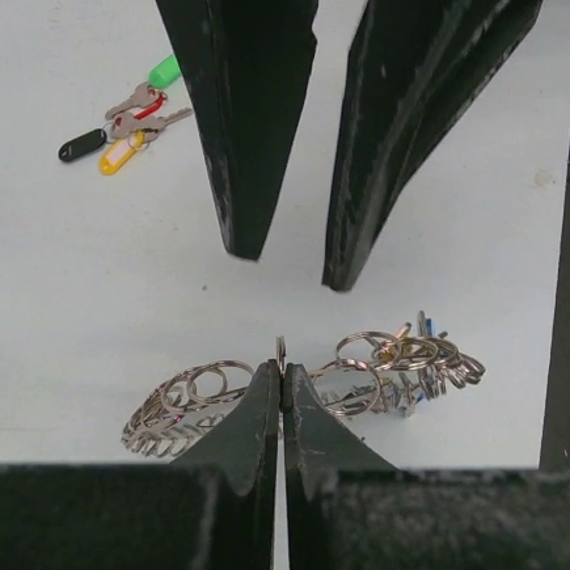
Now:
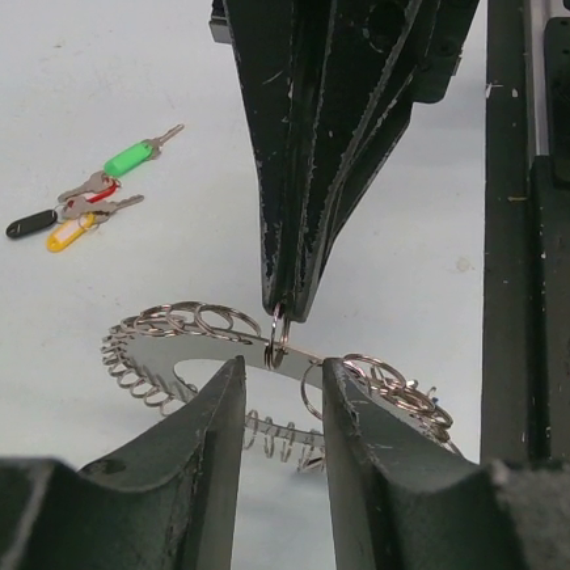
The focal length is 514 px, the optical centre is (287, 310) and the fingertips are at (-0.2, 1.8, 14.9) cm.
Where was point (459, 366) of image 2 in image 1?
[531, 290]
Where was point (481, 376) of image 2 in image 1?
[554, 300]
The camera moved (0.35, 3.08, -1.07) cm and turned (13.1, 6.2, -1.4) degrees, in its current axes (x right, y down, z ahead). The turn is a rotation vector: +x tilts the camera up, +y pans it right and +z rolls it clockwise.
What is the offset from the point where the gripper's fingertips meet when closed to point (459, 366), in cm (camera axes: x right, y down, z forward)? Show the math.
Same point in image 1: (531, 290)
Lens distortion: small
Without the rotation = (531, 290) rotated by (-13.1, -6.2, 1.4) degrees = (468, 412)
Shift in y = 412 - 366 = 46 px
Pixels from centre = 412 - 310 = 102 px
Depth = (focal length * move down - pixels from centre * move ahead) / shift = (514 * 3.08 - 102 * (-1.07)) / 46 = (1583.12 - (-109.14)) / 46 = 1692.26 / 46 = 36.8 cm
Right of the camera = (x - centre x) * depth / focal length = (459 - 287) * 36.8 / 514 = 12.3 cm
Down from the camera = (y - centre y) * depth / focal length = (366 - 310) * 36.8 / 514 = 4.0 cm
Offset = (right, down, depth) - fingertips = (12.3, 4.0, 36.8) - (-0.2, 1.8, 14.9) = (12.5, 2.2, 21.9) cm
Would the fingertips close on that exact spot? no
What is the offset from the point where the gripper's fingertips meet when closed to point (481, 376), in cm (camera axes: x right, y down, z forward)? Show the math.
Same point in image 1: (554, 300)
Lens distortion: small
Without the rotation = (554, 300) rotated by (-13.1, -6.2, 1.4) degrees = (491, 423)
Shift in y = 423 - 376 = 47 px
Pixels from centre = 423 - 310 = 113 px
Depth = (focal length * move down - pixels from centre * move ahead) / shift = (514 * 3.08 - 113 * (-1.07)) / 47 = (1583.12 - (-120.91)) / 47 = 1704.03 / 47 = 36.3 cm
Right of the camera = (x - centre x) * depth / focal length = (481 - 287) * 36.3 / 514 = 13.7 cm
Down from the camera = (y - centre y) * depth / focal length = (376 - 310) * 36.3 / 514 = 4.7 cm
Offset = (right, down, depth) - fingertips = (13.7, 4.7, 36.3) - (-0.2, 1.8, 14.9) = (13.9, 2.9, 21.4) cm
Would the fingertips close on that exact spot? no
